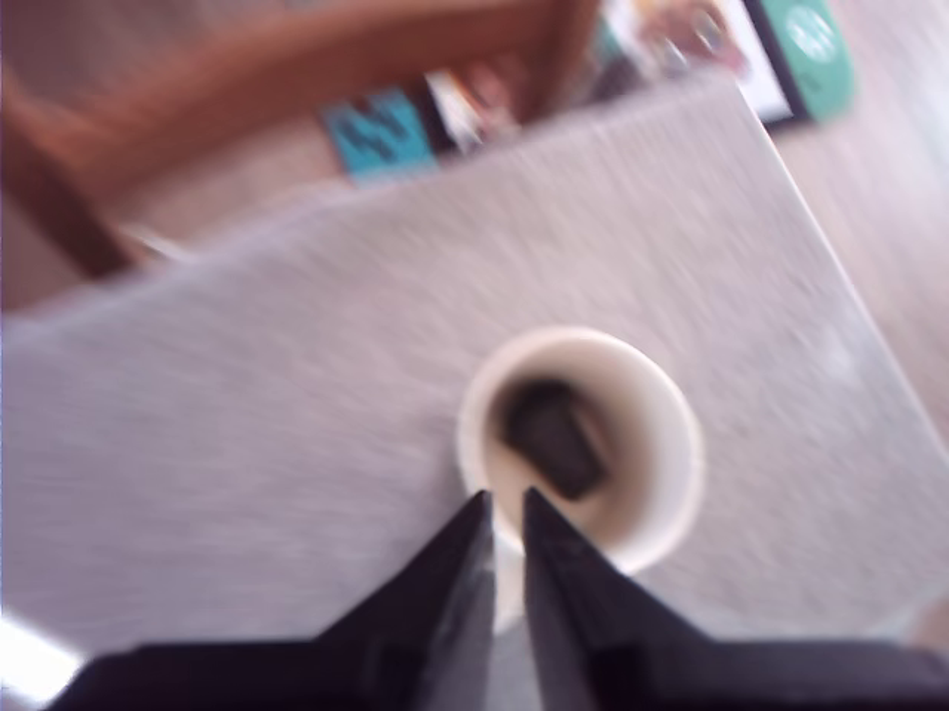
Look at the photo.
The grey bench at x=224, y=430 to the grey coffee capsule at x=552, y=436, how far?
A. 14.2 cm
B. 6.7 cm
A. 14.2 cm

Looking at the grey coffee capsule at x=552, y=436, how wide is it?
A. 3.1 cm
B. 1.5 cm
A. 3.1 cm

I need the length of the grey coffee capsule at x=552, y=436.
A. 3.6 cm
B. 5.5 cm
B. 5.5 cm

